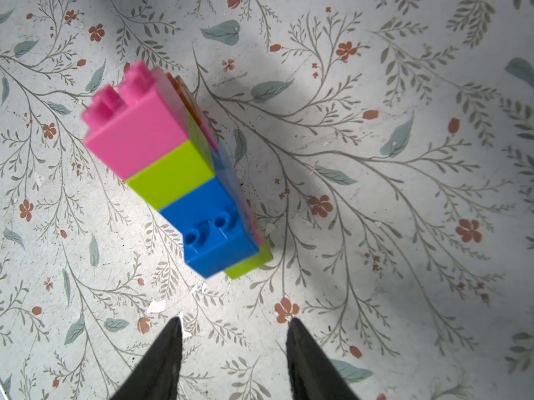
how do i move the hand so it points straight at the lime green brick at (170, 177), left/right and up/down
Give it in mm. 27 mm left; 54 mm up
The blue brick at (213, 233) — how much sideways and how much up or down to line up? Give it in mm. 12 mm left; 28 mm up
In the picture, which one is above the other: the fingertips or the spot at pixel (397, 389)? the fingertips
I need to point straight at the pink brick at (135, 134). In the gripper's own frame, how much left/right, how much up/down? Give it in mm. 37 mm left; 71 mm up
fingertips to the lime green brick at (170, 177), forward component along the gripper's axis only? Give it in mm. 23 mm
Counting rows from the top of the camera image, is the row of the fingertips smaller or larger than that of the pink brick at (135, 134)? larger
